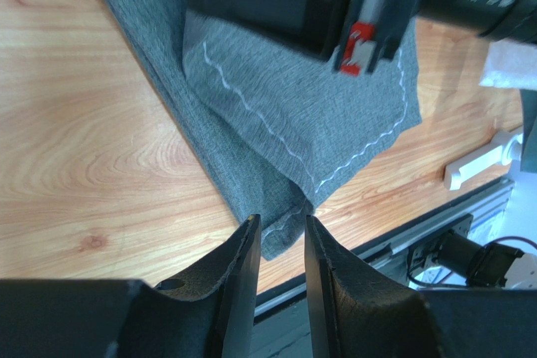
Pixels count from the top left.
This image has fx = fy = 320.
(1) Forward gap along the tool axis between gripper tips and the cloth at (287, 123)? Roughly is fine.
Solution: roughly 13 centimeters
